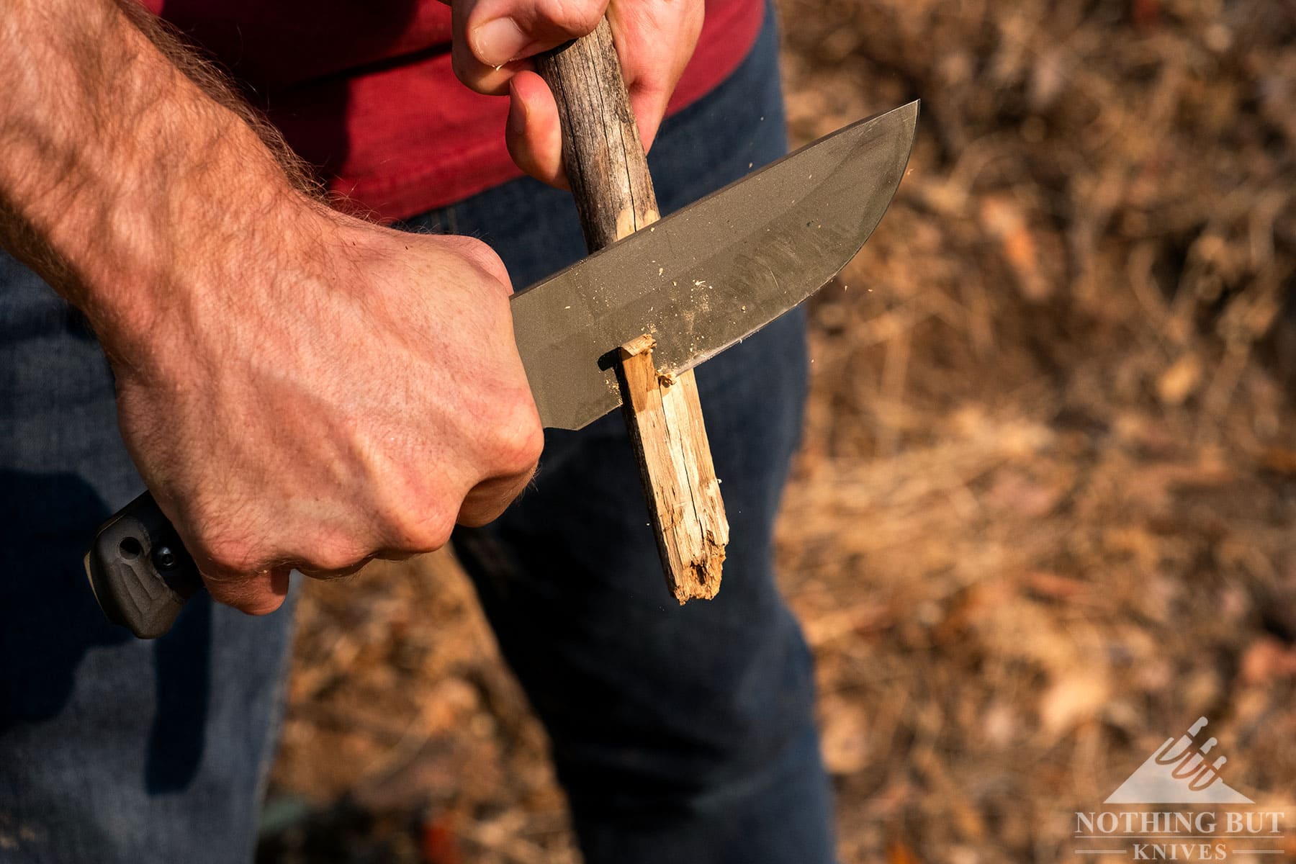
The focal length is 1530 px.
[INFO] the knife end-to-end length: 9.8in
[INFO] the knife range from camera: 16.0in
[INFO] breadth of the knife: 1.5in
